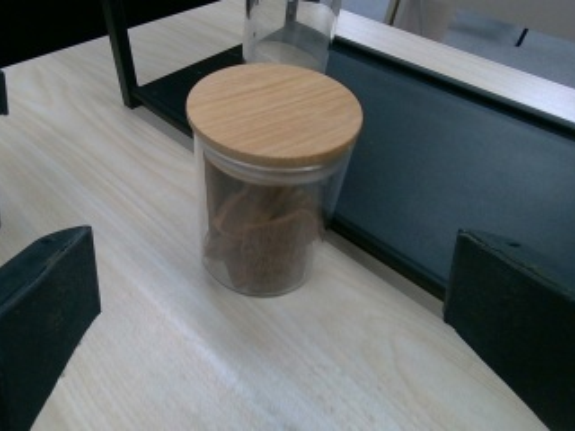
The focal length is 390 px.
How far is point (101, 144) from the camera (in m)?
0.27
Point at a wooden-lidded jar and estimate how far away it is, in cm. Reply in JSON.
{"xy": [274, 115], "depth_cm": 14.3}
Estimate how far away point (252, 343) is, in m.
0.18
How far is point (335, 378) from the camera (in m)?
0.17
